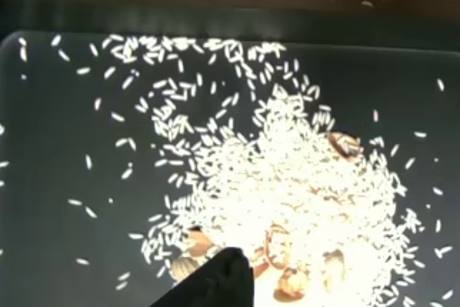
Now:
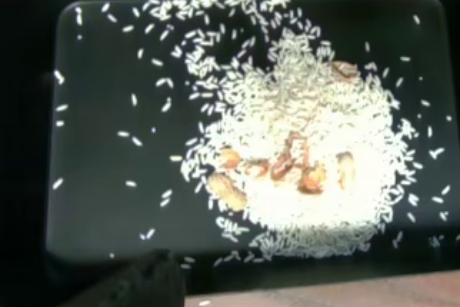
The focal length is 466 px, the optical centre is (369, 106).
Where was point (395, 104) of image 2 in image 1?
[400, 191]
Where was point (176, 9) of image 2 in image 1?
[143, 49]
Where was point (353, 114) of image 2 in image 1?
[349, 203]
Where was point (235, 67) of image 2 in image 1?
[211, 131]
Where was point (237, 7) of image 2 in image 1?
[219, 53]
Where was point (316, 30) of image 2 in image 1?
[314, 90]
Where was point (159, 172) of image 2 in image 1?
[115, 250]
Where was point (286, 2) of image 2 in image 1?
[280, 50]
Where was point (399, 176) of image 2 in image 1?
[395, 275]
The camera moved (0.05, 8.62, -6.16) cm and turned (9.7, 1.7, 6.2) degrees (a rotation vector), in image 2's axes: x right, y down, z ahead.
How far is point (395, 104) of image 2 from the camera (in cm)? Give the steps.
Match in image 1: (400, 191)
Lens distortion: small
Corrected for the turn = (400, 191) rotated by (-9.7, -1.7, -6.2) degrees = (401, 272)
Disparity in y = 272 - 104 = 168 px
Pixels from centre = 272 - 106 = 166 px
Depth = (focal length * move down - pixels from centre * move ahead) / disparity = (466 * 8.62 - 166 * (-6.16)) / 168 = (4016.92 - (-1022.56)) / 168 = 5039.48 / 168 = 30.0 cm
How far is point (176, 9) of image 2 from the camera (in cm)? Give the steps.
Match in image 1: (143, 49)
Lens distortion: small
Corrected for the turn = (143, 49) rotated by (-9.7, -1.7, -6.2) degrees = (125, 154)
Disparity in y = 154 - 9 = 145 px
Pixels from centre = 154 - 106 = 48 px
Depth = (focal length * move down - pixels from centre * move ahead) / disparity = (466 * 8.62 - 48 * (-6.16)) / 145 = (4016.92 - (-295.68)) / 145 = 4312.6 / 145 = 29.7 cm
